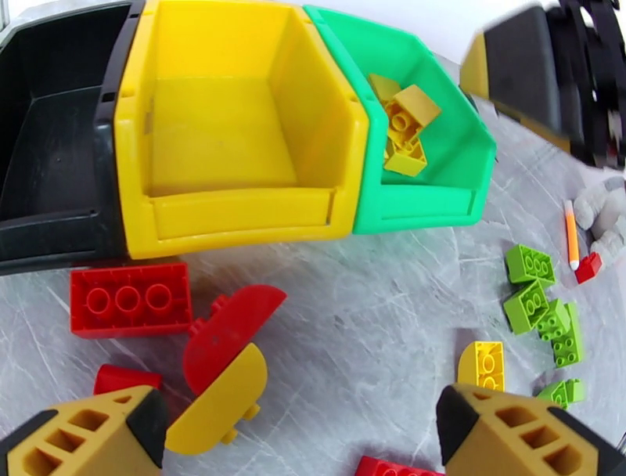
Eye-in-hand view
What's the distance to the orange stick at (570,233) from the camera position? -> It's roughly 0.341 meters from the lens.
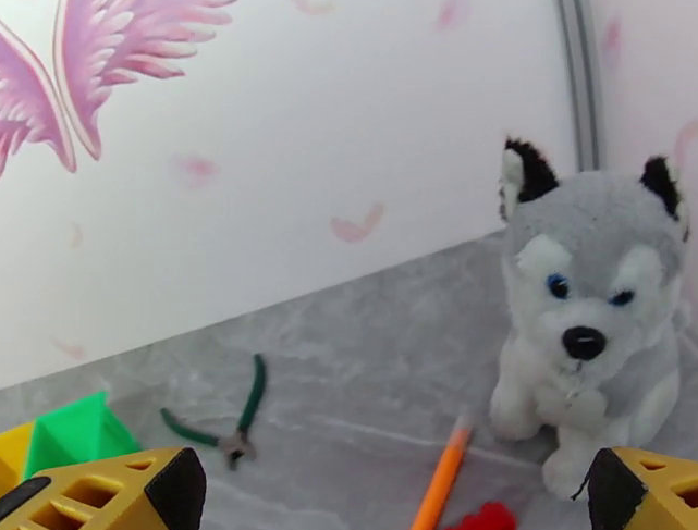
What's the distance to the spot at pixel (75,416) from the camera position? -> It's roughly 0.413 meters from the lens.
